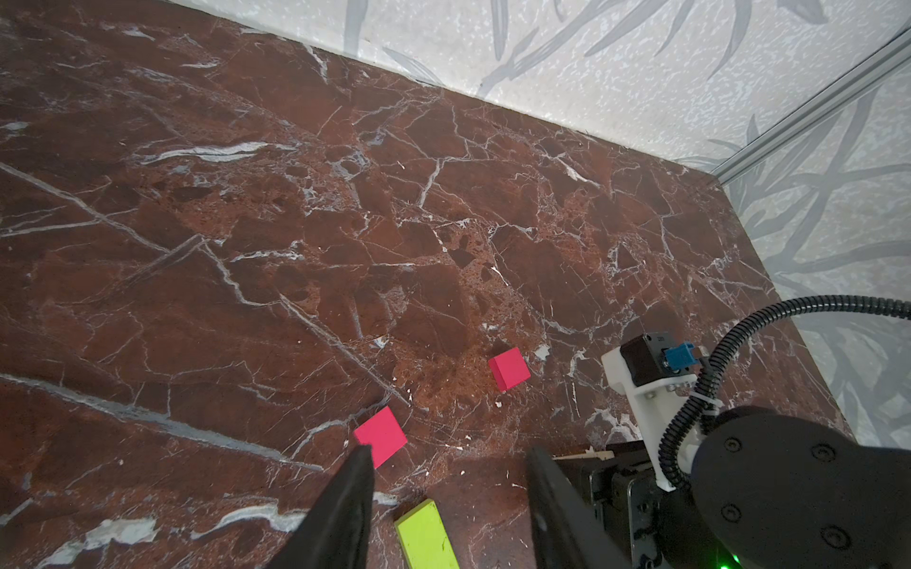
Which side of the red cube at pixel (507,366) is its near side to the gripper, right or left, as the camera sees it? Left.
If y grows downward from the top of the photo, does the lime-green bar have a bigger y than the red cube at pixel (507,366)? Yes.
